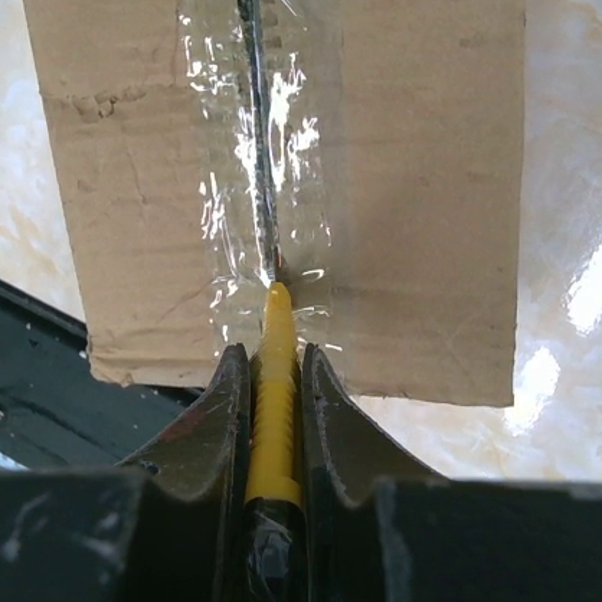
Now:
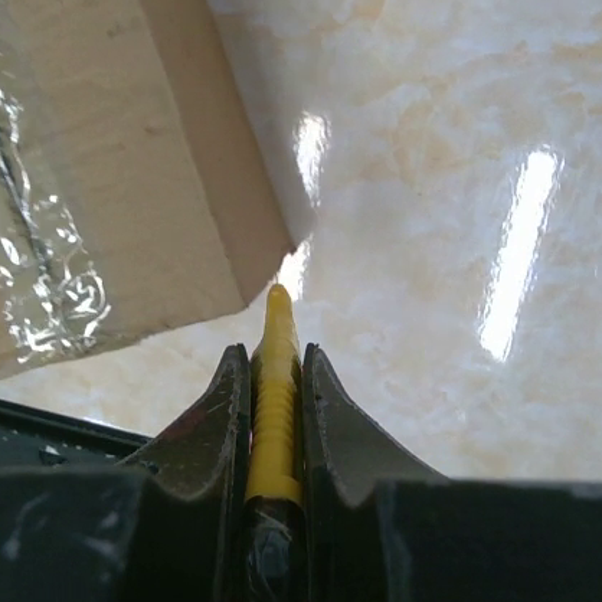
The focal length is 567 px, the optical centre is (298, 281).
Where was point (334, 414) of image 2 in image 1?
on the gripper
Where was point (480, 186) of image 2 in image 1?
out of view
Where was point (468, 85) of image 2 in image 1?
out of view
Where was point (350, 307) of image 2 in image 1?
[585, 355]
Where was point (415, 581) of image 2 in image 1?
on the gripper
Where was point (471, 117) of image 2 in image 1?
out of view
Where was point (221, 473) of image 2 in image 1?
on the gripper
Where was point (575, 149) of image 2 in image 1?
out of view
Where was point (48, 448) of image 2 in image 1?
hidden
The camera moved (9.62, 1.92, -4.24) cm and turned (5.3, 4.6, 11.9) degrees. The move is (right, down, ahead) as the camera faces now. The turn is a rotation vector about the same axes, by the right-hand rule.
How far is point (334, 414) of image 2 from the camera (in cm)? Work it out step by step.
Match in image 1: it moves with the camera, so can't triangulate
Depth by eye ≈ 9.8 cm
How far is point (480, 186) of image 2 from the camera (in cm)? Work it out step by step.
Match in image 1: out of view, so can't triangulate
Depth by eye ≈ 29.8 cm
